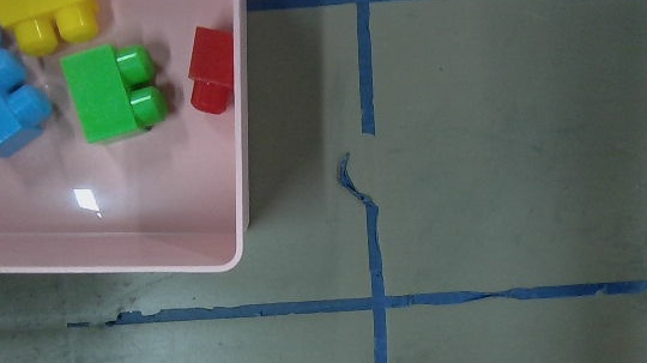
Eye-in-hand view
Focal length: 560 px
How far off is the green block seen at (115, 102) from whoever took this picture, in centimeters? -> 40
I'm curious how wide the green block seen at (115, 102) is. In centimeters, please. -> 6
